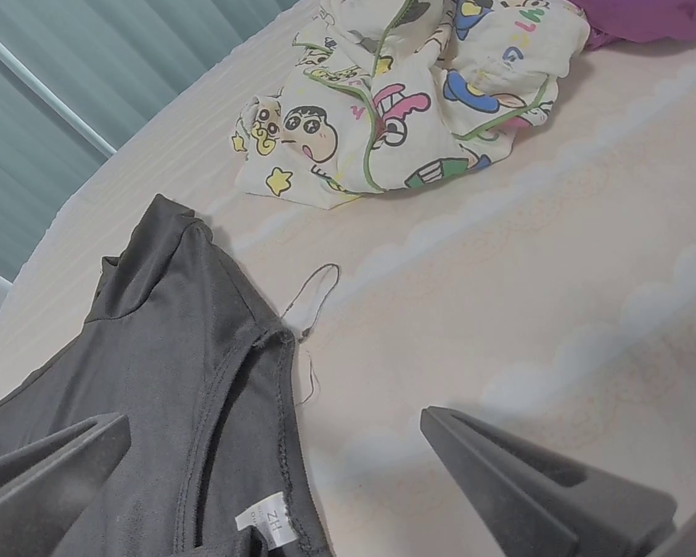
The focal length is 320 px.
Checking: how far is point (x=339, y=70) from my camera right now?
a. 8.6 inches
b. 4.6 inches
a

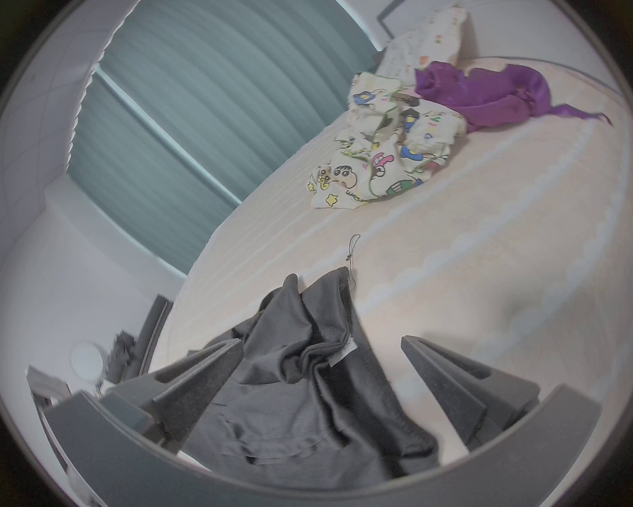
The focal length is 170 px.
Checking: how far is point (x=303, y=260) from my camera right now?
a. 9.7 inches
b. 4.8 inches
a

